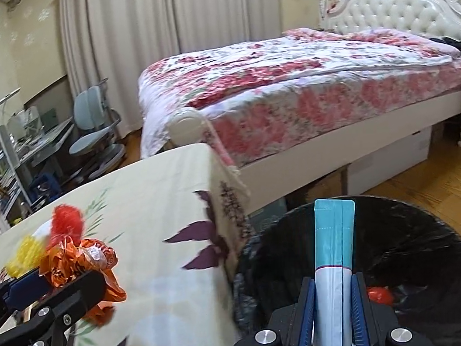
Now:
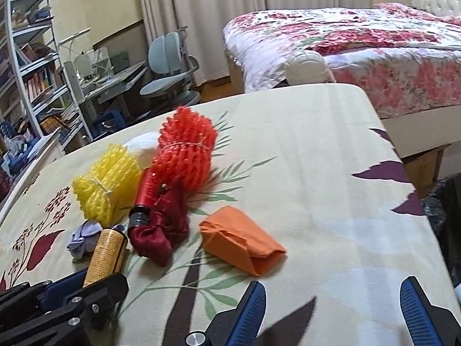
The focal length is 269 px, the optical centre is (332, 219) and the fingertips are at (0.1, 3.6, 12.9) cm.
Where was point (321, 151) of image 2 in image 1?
[153, 221]
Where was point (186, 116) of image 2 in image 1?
[60, 213]
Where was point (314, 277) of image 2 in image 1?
[128, 323]
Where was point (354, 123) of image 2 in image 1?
[184, 188]
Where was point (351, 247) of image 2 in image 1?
[151, 300]
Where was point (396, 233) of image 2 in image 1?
[182, 286]
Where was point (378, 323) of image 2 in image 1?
out of view
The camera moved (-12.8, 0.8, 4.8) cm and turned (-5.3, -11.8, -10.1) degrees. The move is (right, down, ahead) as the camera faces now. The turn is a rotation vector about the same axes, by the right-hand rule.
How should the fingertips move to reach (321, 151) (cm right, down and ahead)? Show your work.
In image 1: (153, 221)
Lens distortion: too large to triangulate
Depth: about 23.1 cm
Right of the camera: about -0.9 cm
Down from the camera: about -6.0 cm
From the fingertips = (right, down, depth) - fingertips = (-0.9, -6.0, 23.1) - (0.1, 3.6, 12.9) = (-1.0, -9.6, 10.2) cm
Between the fingers? no
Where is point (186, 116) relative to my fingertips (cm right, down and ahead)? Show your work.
In image 1: (60, 213)
Lens distortion: too large to triangulate
Depth: about 17.6 cm
Right of the camera: about -11.3 cm
Down from the camera: about -8.0 cm
From the fingertips = (right, down, depth) - fingertips = (-11.3, -8.0, 17.6) - (0.1, 3.6, 12.9) = (-11.4, -11.6, 4.7) cm
Between the fingers? no
